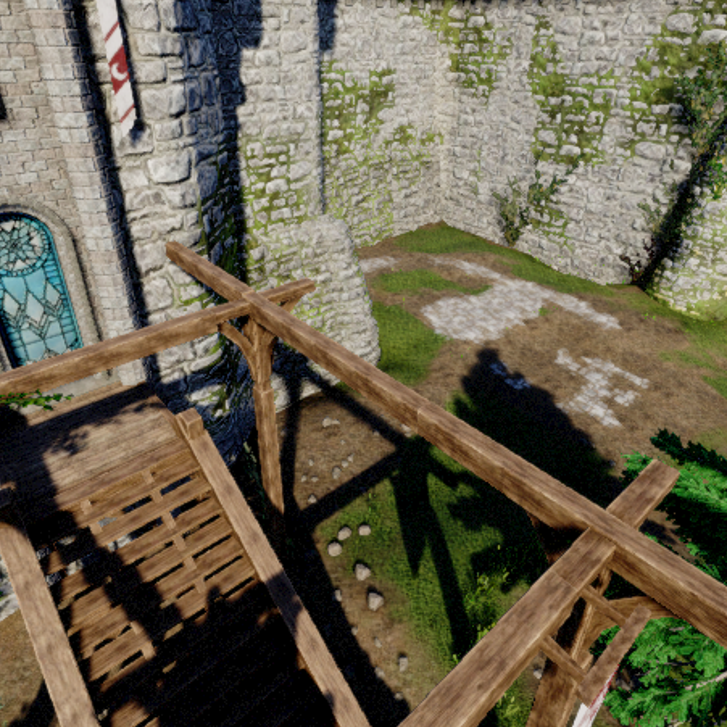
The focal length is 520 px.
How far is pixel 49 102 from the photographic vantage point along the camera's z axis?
8051 mm

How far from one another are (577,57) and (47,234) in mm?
24811

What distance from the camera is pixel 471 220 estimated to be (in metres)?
31.8

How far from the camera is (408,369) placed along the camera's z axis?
1965 centimetres

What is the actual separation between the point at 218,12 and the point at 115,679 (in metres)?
14.2

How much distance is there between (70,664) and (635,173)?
26.9 meters

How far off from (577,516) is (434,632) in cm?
696

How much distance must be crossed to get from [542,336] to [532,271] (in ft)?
19.7

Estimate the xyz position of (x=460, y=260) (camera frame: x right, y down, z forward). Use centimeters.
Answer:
(513, -562, 2745)

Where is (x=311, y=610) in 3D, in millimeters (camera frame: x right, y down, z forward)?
(-1115, 5133, 11337)

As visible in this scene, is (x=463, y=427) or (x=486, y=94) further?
(x=486, y=94)

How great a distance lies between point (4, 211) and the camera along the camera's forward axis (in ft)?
27.7

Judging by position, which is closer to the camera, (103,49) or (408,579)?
(103,49)

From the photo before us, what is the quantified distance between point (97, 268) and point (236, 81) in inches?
285

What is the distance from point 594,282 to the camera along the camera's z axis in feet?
83.5

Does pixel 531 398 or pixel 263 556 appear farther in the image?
pixel 531 398

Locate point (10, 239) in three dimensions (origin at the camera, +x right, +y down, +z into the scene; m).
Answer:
(-6.36, -2.25, 8.87)

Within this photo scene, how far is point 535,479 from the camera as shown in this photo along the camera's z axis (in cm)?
522

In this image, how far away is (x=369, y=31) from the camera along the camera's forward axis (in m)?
24.7

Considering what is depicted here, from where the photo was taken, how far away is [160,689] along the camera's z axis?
752cm

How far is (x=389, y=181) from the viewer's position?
2931 centimetres

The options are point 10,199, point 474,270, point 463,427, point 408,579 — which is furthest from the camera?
point 474,270

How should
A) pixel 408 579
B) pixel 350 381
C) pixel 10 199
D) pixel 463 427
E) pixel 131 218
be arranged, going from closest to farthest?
pixel 463 427 < pixel 350 381 < pixel 10 199 < pixel 131 218 < pixel 408 579
